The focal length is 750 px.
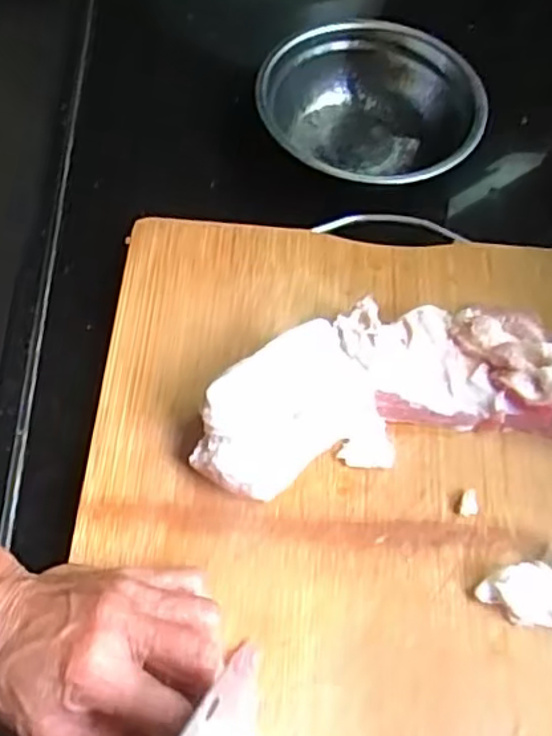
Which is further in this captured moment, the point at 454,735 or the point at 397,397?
the point at 397,397

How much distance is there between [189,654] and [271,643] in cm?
6.9

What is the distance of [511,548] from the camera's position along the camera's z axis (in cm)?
39.7

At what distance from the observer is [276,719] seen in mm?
354

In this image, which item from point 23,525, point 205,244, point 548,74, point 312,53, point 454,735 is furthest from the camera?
point 548,74

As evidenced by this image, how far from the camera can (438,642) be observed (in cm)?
37.4

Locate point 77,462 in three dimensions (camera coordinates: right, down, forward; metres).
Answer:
(-0.113, 0.053, 0.417)

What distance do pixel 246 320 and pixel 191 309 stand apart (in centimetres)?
3.4

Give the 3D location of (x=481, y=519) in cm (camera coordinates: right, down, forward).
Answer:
(10.4, 7.8, 40.3)

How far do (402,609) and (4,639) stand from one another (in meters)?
0.19

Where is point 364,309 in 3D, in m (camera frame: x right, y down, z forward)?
(0.047, -0.032, 0.422)

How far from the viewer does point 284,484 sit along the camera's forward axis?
387 mm

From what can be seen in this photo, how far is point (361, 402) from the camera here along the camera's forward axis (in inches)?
16.06

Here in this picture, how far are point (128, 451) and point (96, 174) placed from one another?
0.23 meters

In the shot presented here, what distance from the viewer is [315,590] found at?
14.95 inches

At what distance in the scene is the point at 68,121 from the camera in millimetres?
517

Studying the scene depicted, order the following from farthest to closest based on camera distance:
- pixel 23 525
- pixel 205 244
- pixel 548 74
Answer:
pixel 548 74, pixel 205 244, pixel 23 525

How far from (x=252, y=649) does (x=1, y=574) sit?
12.4 cm

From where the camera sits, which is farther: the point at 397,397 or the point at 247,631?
the point at 397,397

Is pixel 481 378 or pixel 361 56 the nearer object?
pixel 481 378

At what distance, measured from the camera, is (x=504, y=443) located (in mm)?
426

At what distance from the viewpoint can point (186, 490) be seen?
39.6cm

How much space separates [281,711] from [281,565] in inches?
2.62
